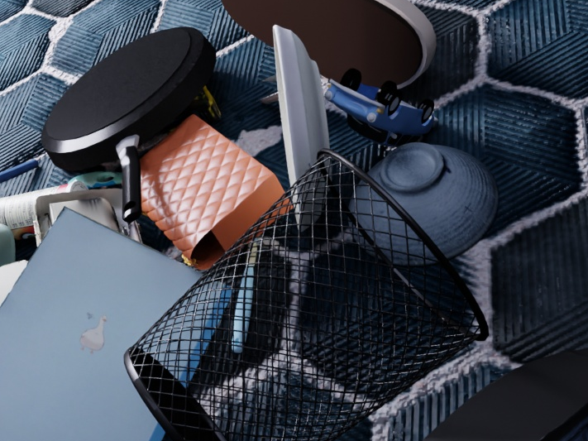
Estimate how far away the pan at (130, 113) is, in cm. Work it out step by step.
Opposite edges: (193, 27), (74, 174)
Physical span ≈ 20.1 cm
Span in pixels = sqrt((193 - 74)^2 + (174 - 27)^2) = 189 px
Focal length ≈ 760 px
Distance = focal length * physical span / span in pixels = 760 * 20.1 / 189 = 80.8 cm
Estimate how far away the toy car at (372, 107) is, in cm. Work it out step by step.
Opposite edges: (326, 83), (428, 132)
Physical span ≈ 10.3 cm
Span in pixels = sqrt((428 - 326)^2 + (132 - 83)^2) = 113 px
Distance = focal length * physical span / span in pixels = 760 * 10.3 / 113 = 69.3 cm
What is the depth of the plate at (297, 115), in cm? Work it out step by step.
Opposite edges: (280, 25), (306, 230)
Physical span ≈ 18.4 cm
Span in pixels = sqrt((306 - 280)^2 + (230 - 25)^2) = 207 px
Distance = focal length * physical span / span in pixels = 760 * 18.4 / 207 = 67.6 cm
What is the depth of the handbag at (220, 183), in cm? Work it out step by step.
Opposite edges: (157, 144), (244, 233)
Physical span ≈ 12.3 cm
Span in pixels = sqrt((244 - 157)^2 + (233 - 144)^2) = 124 px
Distance = focal length * physical span / span in pixels = 760 * 12.3 / 124 = 75.4 cm
